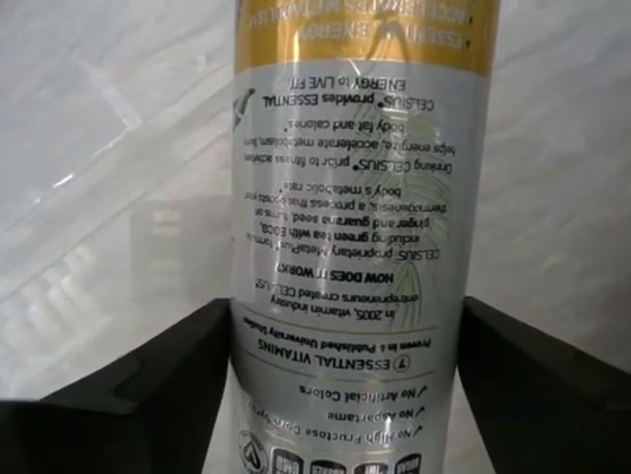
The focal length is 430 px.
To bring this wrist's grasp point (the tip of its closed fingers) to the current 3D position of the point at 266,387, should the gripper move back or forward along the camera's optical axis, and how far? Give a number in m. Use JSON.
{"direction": "back", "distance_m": 0.028}

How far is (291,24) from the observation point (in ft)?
0.237

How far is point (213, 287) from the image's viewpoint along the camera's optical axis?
0.133 m

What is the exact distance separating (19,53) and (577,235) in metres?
0.178

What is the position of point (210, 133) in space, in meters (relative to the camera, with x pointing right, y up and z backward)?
(-0.031, 0.031, -0.125)

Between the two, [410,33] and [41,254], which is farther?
[41,254]

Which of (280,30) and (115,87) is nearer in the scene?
(280,30)

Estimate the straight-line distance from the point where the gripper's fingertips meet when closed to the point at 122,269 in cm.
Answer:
6.9

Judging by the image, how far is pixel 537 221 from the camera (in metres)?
0.139

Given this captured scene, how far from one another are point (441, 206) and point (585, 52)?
3.67 inches

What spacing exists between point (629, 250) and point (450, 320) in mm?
97

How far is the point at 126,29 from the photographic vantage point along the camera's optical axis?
11.8cm

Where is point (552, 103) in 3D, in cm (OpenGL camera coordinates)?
(7.2, 4.0, -13.2)

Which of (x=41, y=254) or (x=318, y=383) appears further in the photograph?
(x=41, y=254)

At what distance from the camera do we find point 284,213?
0.076m

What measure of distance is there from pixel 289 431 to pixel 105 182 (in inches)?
3.57

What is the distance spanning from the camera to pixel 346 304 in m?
0.075

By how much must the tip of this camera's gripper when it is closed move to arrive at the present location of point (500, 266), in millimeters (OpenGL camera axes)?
(55, 11, -31)

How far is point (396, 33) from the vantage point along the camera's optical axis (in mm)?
70

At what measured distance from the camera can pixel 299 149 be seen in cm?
7.4

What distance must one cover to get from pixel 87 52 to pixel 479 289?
14.0cm

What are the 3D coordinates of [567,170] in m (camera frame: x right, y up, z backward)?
(0.079, 0.021, -0.136)

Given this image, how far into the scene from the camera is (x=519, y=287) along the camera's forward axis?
14.2 cm

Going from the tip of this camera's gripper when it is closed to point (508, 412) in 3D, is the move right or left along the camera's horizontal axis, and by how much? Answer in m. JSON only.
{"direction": "right", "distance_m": 0.031}

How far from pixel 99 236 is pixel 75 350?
39 mm
